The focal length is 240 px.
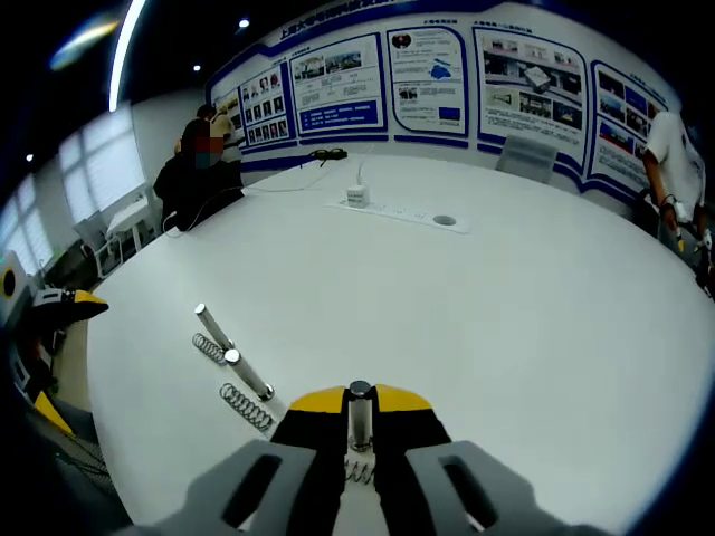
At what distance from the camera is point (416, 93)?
60.85 inches

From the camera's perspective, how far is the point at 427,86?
4.774ft

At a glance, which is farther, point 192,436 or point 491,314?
point 491,314

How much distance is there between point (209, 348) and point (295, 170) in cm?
82.8

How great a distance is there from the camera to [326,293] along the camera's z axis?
0.26 meters

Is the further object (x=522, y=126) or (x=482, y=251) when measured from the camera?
(x=522, y=126)

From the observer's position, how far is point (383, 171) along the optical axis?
0.69 m

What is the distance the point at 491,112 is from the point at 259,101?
9.436 feet

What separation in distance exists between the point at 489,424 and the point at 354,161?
95.0 centimetres

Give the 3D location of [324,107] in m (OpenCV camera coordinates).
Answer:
(-0.403, -1.835, 2.062)

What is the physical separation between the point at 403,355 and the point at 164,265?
0.48m

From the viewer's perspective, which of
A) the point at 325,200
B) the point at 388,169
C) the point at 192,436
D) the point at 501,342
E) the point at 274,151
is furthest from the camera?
the point at 274,151

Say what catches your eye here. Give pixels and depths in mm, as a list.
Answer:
- end pin [358,417]: 111 mm

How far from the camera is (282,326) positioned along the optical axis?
0.22 meters

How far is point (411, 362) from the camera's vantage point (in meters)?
0.18

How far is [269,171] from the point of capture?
10.339 feet

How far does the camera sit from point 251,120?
8.659ft

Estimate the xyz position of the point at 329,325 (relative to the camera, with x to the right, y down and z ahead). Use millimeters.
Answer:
(-31, 48, 223)
